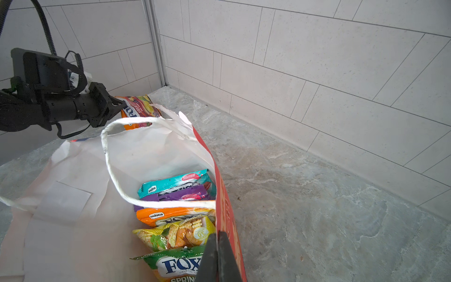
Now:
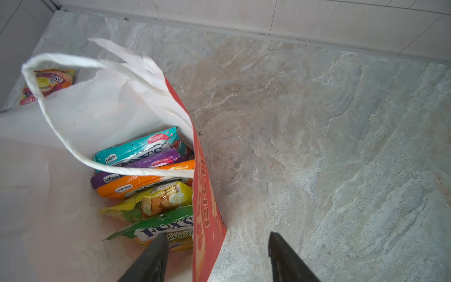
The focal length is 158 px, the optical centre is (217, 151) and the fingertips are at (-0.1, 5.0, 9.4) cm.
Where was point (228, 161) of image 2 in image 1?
[259, 234]
